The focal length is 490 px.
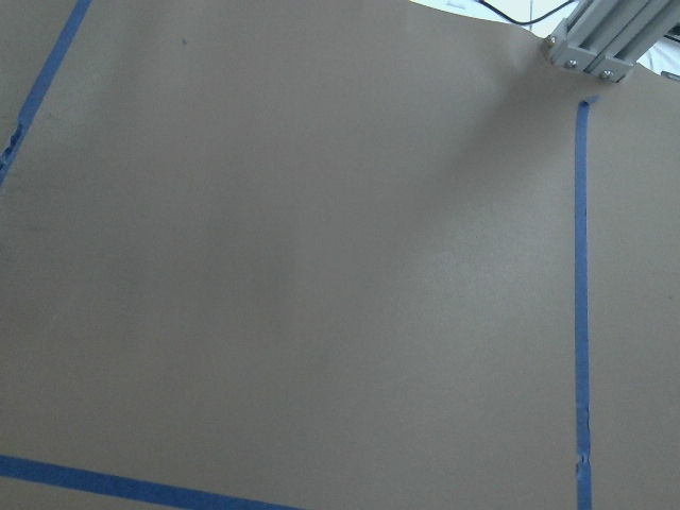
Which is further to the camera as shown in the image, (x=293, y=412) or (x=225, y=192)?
(x=225, y=192)

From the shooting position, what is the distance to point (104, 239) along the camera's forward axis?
12.09 inches

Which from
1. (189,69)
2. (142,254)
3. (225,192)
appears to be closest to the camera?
(142,254)

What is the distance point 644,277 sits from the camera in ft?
1.213

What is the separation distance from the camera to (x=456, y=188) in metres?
0.366

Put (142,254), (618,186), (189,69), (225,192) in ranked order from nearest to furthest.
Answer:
1. (142,254)
2. (225,192)
3. (189,69)
4. (618,186)

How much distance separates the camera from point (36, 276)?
0.960ft

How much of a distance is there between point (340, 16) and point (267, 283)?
0.234 meters

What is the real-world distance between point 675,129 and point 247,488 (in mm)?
446

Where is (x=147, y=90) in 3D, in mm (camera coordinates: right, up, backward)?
(-136, 118, -347)

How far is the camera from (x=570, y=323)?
1.132ft

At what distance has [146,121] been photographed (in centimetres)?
33.9

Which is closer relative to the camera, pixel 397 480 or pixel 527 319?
pixel 397 480

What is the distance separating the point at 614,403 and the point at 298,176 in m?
0.263

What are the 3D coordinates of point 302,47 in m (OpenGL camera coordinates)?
(-0.030, 0.164, -0.384)

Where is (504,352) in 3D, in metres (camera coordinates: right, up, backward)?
(0.108, -0.062, -0.328)

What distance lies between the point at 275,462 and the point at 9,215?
220 mm

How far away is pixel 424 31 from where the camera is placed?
412 millimetres

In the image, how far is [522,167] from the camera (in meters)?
0.383

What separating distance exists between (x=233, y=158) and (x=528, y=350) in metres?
0.239

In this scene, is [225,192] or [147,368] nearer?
[147,368]

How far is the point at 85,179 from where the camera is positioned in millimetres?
318

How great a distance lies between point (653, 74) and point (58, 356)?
1.713 ft
